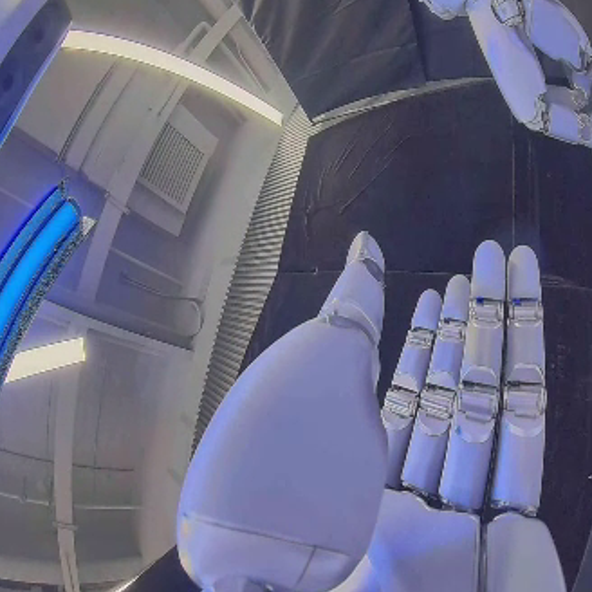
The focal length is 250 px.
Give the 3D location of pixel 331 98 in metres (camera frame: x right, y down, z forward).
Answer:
(0.160, -0.934, 1.302)

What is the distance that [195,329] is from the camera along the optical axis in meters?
1.974

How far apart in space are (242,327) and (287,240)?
1.530 feet

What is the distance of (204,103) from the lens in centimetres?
230.0

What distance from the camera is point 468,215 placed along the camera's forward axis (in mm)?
660

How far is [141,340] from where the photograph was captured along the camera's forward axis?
1794 mm

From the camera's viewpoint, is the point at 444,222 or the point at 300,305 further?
the point at 300,305

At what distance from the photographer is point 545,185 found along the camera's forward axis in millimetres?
479

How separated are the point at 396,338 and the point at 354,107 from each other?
1.153 meters

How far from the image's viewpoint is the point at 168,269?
2081 mm

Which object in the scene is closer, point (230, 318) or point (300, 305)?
point (300, 305)

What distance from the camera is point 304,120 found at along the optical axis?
172.4cm

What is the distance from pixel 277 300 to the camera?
1.248 metres

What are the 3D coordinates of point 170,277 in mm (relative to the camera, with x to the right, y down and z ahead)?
(-1104, -159, 2080)

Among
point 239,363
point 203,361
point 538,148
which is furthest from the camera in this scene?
point 203,361

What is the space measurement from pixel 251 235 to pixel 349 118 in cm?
85.5

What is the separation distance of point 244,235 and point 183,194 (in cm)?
91.4

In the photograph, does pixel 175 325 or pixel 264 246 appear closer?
pixel 264 246

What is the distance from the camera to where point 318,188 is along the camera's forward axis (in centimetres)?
128.6

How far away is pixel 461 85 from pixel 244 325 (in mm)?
1494

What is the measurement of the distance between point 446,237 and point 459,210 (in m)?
0.094

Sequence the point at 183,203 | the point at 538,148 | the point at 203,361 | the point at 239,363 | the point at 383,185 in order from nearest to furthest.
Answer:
the point at 538,148, the point at 383,185, the point at 239,363, the point at 203,361, the point at 183,203

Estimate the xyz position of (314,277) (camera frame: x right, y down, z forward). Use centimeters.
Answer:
(8.2, -6.7, 108.8)
